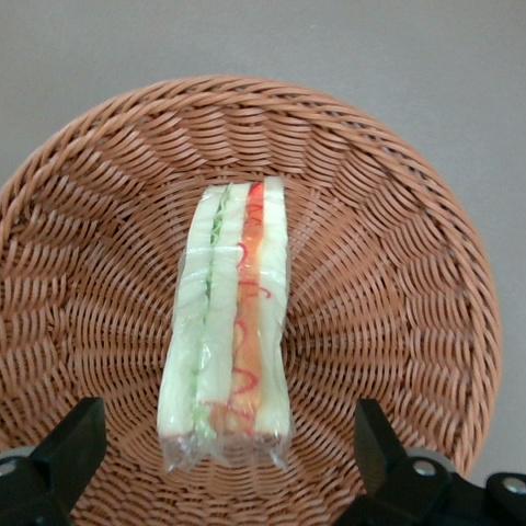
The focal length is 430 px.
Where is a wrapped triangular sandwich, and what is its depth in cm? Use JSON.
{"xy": [229, 340], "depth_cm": 16.9}
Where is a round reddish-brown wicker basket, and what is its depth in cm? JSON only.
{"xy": [54, 274], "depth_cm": 26.2}
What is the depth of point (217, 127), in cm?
23.4
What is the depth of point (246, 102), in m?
0.217
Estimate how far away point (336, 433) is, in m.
0.277
